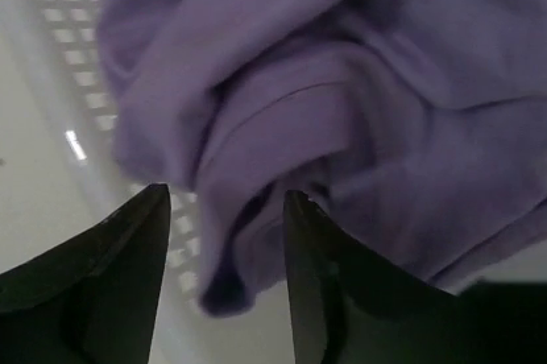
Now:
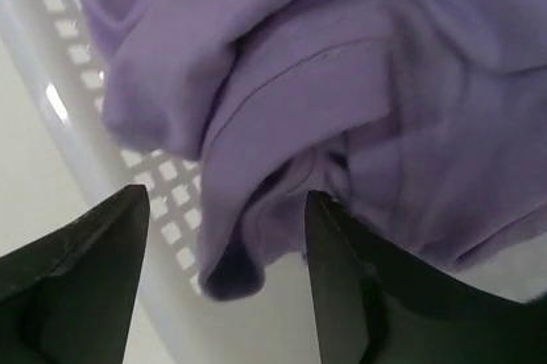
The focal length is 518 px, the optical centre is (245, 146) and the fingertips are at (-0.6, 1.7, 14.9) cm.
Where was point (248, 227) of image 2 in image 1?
[238, 250]
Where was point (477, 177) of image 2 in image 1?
[444, 203]
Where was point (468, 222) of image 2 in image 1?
[438, 244]
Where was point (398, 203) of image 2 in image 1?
[375, 227]
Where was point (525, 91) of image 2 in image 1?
[474, 126]
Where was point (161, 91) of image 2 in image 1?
[159, 129]
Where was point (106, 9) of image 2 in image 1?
[118, 63]
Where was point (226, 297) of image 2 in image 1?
[218, 312]
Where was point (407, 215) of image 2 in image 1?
[384, 238]
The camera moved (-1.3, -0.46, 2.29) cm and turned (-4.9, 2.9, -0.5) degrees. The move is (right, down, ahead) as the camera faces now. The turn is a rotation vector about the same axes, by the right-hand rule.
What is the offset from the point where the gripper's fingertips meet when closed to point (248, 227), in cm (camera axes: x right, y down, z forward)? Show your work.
Match in image 1: (238, 250)
Lens distortion: small
Without the rotation = (238, 250) rotated by (4.9, -2.9, 0.5) degrees = (211, 205)
Parallax in x = 211 - 248 = -37 px
Pixels from centre = 211 - 245 = -34 px
Depth = (focal length × move right - pixels from centre × move ahead) / parallax = (518 × (-1.3) - (-34) × 2.29) / (-37) = (-673.4 - (-77.86)) / (-37) = -595.54 / (-37) = 16.1 cm
Right of the camera = (x - centre x) × depth / focal length = (248 - 245) × 16.1 / 518 = 0.1 cm
Down from the camera = (y - centre y) × depth / focal length = (227 - 146) × 16.1 / 518 = 2.5 cm
Offset = (right, down, depth) - fingertips = (0.1, 2.5, 16.1) - (-0.6, 1.7, 14.9) = (0.7, 0.8, 1.2) cm
Between the fingers? maybe
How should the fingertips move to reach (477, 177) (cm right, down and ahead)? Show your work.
Match in image 1: (444, 203)
Lens distortion: small
Without the rotation = (444, 203) rotated by (4.9, -2.9, 0.5) degrees = (413, 159)
Parallax in x = 413 - 477 = -64 px
Pixels from centre = 413 - 245 = 168 px
Depth = (focal length × move right - pixels from centre × move ahead) / parallax = (518 × (-1.3) - 168 × 2.29) / (-64) = (-673.4 - 384.72) / (-64) = -1058.12 / (-64) = 16.5 cm
Right of the camera = (x - centre x) × depth / focal length = (477 - 245) × 16.5 / 518 = 7.4 cm
Down from the camera = (y - centre y) × depth / focal length = (177 - 146) × 16.5 / 518 = 1.0 cm
Offset = (right, down, depth) - fingertips = (7.4, 1.0, 16.5) - (-0.6, 1.7, 14.9) = (8.0, -0.7, 1.6) cm
Between the fingers? no
